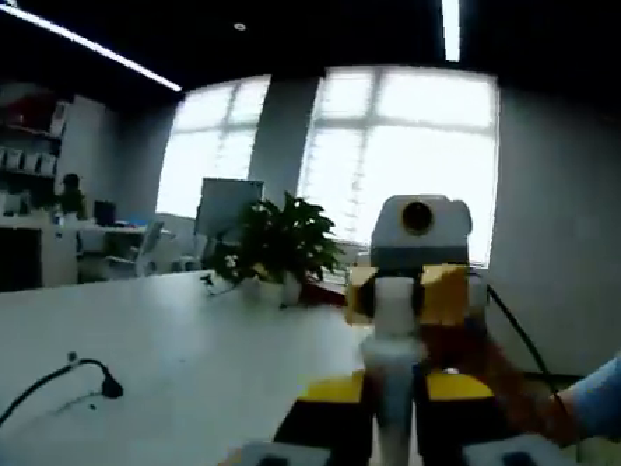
Question: How far is the broad white table at (185, 365) from me, looking through this camera? I need it in cm. Just the number.
Answer: 46

Question: How far is the potted green plant at (276, 246) from me, looking through this camera? I need it in cm. Just the number.
Answer: 93

Question: How far is the point at (186, 379) from me, looking through this camera? I need it in cm. Just the number.
Answer: 42

Question: How far is the point at (248, 90) from me, looking through this camera? I need it in cm. Just the number.
Answer: 323

Question: How far is the point at (262, 101) from me, looking through this camera? I need it in cm. Just the number.
Answer: 311

Question: How far is the point at (189, 119) from me, looking through this camera? I need it in cm. Just the number.
Answer: 367

Question: From the camera, how far is the point at (603, 221)? I need it in cm. Just the number.
Answer: 148

